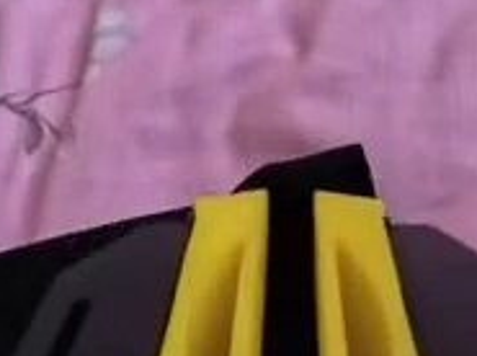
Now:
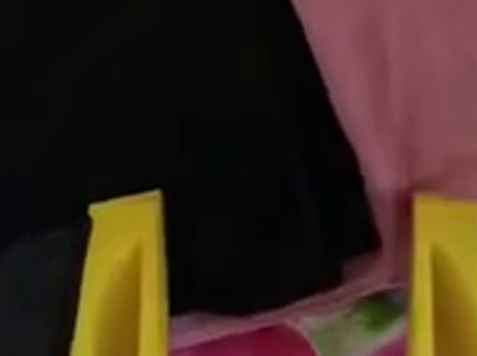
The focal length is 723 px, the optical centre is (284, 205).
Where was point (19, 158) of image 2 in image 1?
out of view
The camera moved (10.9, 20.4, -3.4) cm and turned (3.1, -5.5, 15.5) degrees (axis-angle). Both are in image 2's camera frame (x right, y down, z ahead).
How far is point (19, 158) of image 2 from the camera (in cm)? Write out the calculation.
In image 1: out of view, so can't triangulate
Estimated depth ≈ 20.8 cm
